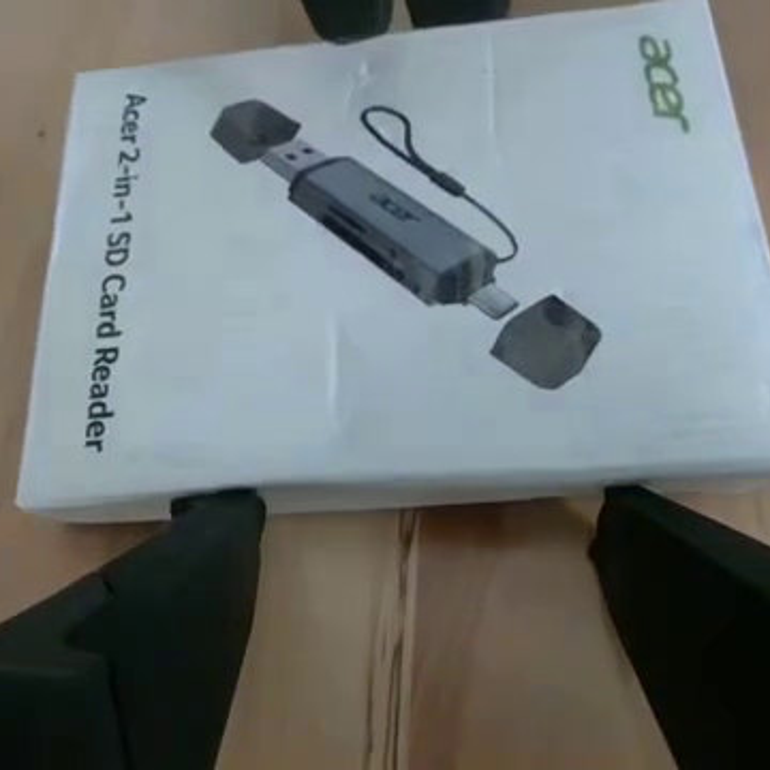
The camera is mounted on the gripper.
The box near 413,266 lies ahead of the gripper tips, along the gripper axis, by 0.016 metres.
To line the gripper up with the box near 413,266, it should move 0.004 metres left and 0.034 metres up.
